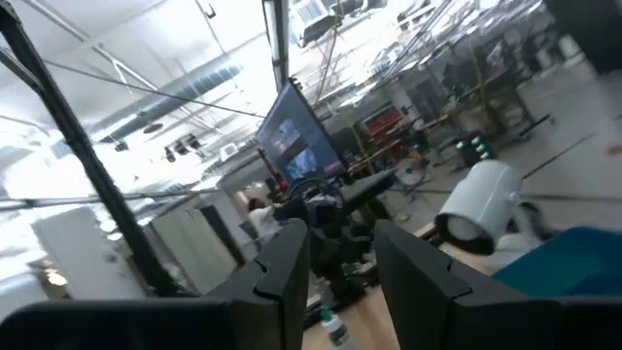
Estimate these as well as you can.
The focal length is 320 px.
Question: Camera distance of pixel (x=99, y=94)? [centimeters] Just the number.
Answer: 357.2

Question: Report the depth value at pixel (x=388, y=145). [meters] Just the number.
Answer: 4.949

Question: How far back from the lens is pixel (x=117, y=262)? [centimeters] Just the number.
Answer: 380.1

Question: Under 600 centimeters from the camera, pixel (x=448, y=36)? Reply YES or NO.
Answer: YES

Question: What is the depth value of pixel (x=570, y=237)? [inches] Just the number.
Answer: 17.0

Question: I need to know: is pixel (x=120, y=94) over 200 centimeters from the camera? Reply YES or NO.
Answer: YES

